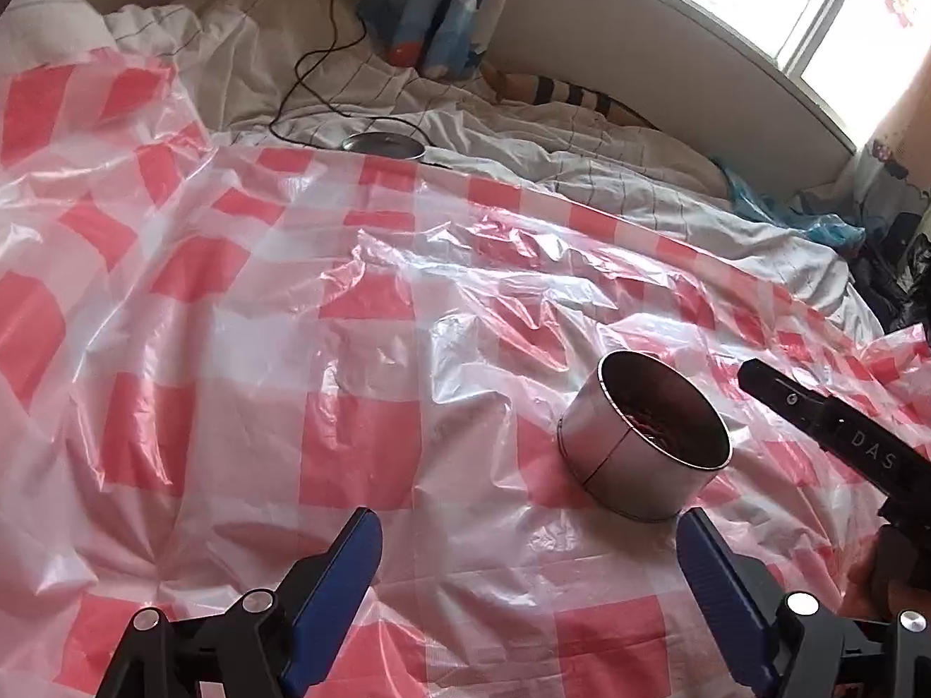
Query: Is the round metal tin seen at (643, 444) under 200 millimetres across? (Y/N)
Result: Y
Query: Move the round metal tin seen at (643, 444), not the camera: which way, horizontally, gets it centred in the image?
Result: left
